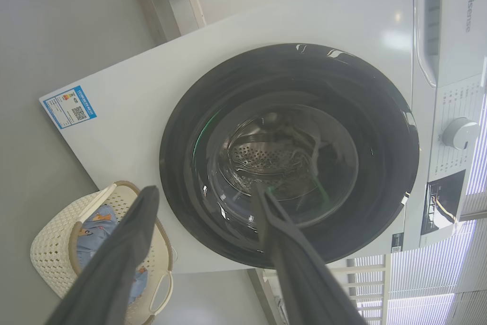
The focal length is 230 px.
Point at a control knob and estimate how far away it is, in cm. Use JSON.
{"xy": [459, 133], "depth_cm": 38.9}
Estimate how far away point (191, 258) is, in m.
0.68
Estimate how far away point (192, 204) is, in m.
0.52
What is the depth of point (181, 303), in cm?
87.7
